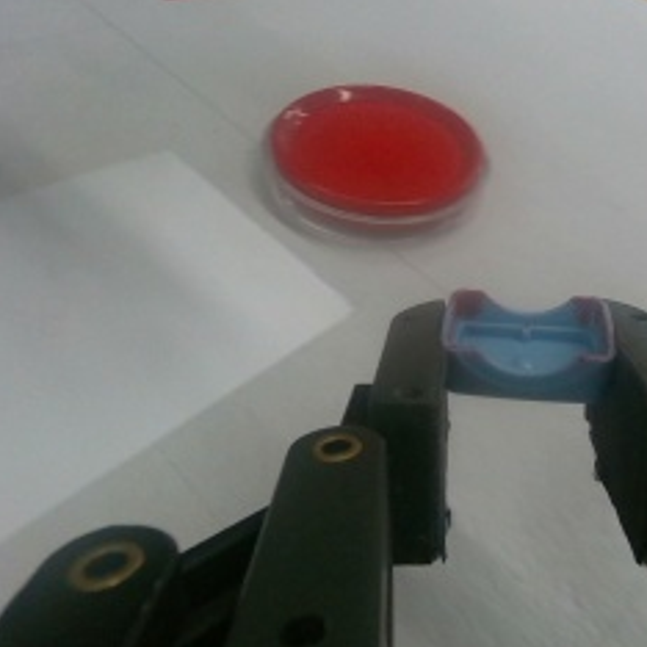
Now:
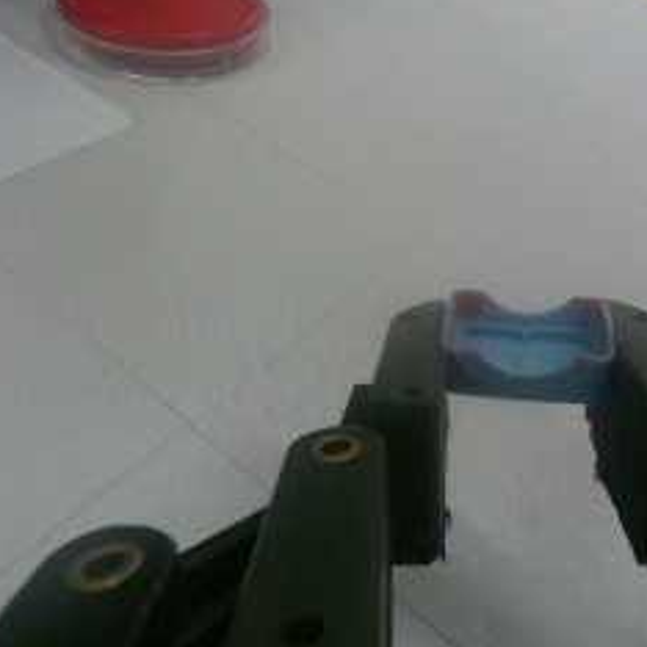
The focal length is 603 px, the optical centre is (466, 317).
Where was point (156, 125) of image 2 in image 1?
[376, 312]
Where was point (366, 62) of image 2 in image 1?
[586, 214]
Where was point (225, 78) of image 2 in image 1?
[441, 241]
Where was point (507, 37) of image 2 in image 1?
out of view
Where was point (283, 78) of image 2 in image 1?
[502, 240]
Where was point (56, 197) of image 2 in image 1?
[280, 424]
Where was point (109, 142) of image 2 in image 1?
[329, 338]
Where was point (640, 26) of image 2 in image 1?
out of view
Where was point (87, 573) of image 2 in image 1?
on the gripper
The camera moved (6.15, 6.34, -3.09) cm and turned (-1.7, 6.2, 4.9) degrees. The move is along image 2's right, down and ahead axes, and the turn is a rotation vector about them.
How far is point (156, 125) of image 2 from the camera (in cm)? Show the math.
Same point in image 1: (376, 312)
Lens distortion: small
Corrected for the turn = (376, 312) rotated by (1.7, -6.2, -4.9) degrees = (307, 305)
Shift in y = 305 - 125 = 180 px
Pixels from centre = 305 - 317 = -12 px
Depth = (focal length * move down - pixels from centre * move ahead) / shift = (603 * 6.34 - (-12) * (-3.09)) / 180 = (3823.02 - 37.08) / 180 = 3785.94 / 180 = 21.0 cm
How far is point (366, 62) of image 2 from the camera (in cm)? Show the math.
Same point in image 1: (586, 214)
Lens distortion: small
Corrected for the turn = (586, 214) rotated by (1.7, -6.2, -4.9) degrees = (510, 190)
Shift in x = 510 - 366 = 144 px
Pixels from centre = 510 - 466 = 44 px
Depth = (focal length * move right - pixels from centre * move ahead) / shift = (603 * 6.15 - 44 * (-3.09)) / 144 = (3708.45 - (-135.96)) / 144 = 3844.41 / 144 = 26.7 cm
